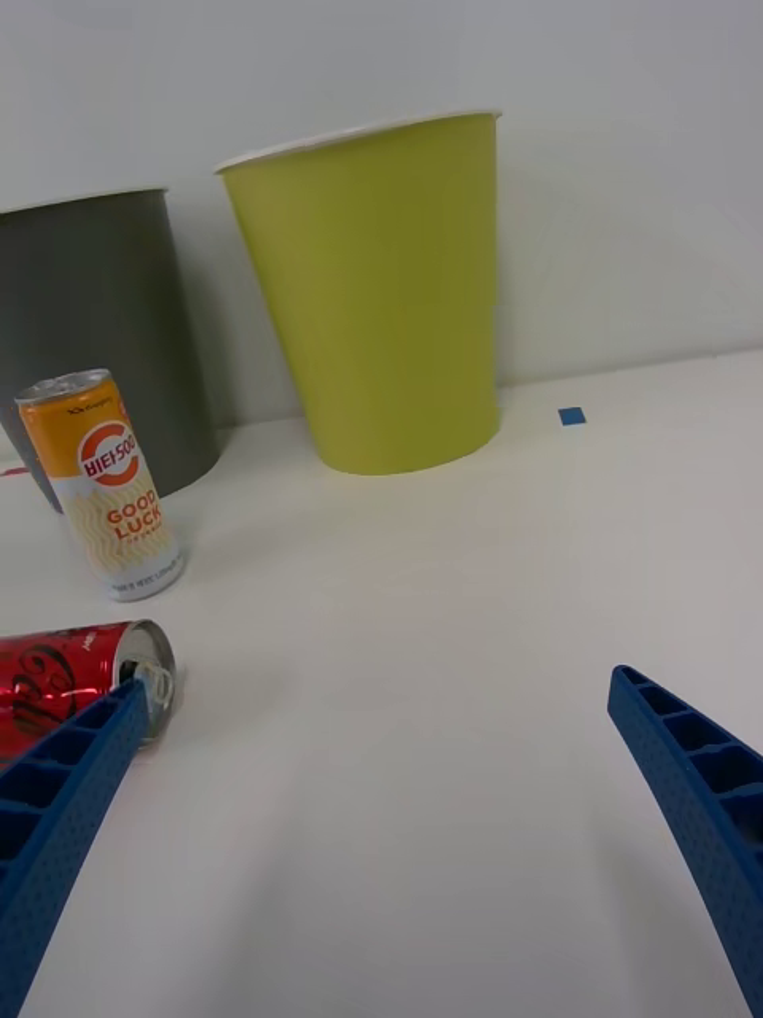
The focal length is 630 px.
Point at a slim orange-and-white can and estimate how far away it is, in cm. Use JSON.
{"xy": [83, 436], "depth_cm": 33.8}
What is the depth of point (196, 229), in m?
0.574
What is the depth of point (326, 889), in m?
0.203
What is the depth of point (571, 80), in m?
0.497
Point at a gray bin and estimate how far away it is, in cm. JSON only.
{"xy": [104, 280], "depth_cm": 44.3}
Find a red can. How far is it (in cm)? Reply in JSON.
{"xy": [38, 684], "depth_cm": 25.4}
